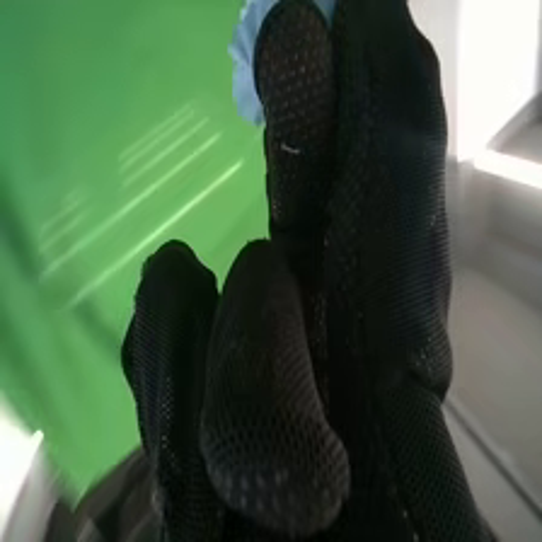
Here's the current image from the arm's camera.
So how far away from us is the surface at (83, 170) in this picture? Round it.
=> 101 cm
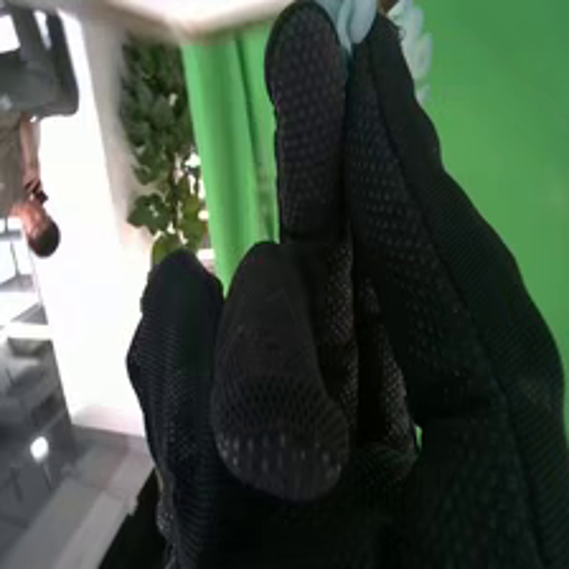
So how far away from us is the surface at (97, 415) in this picture? Round it.
=> 308 cm
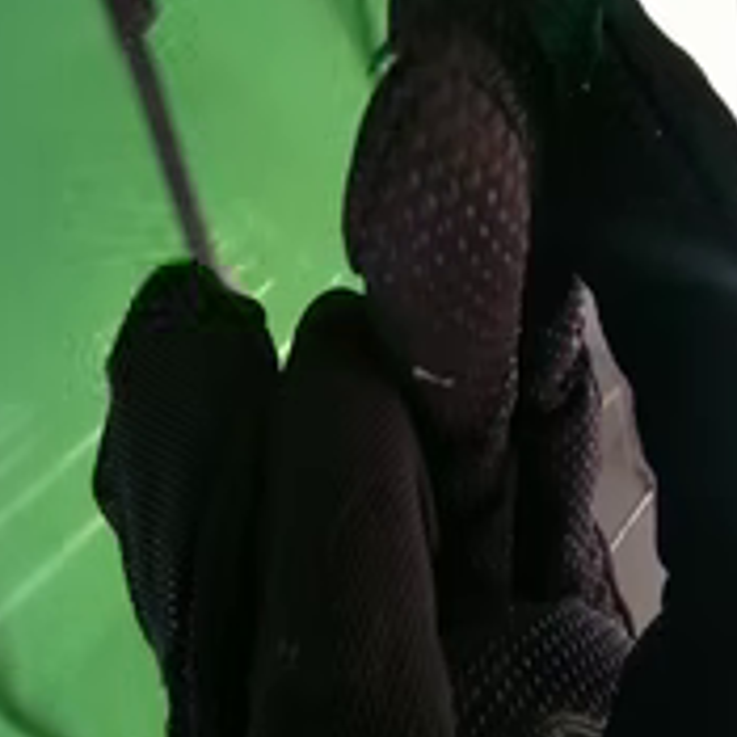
So how far away from us is the surface at (18, 486) in this picture? Round it.
=> 115 cm
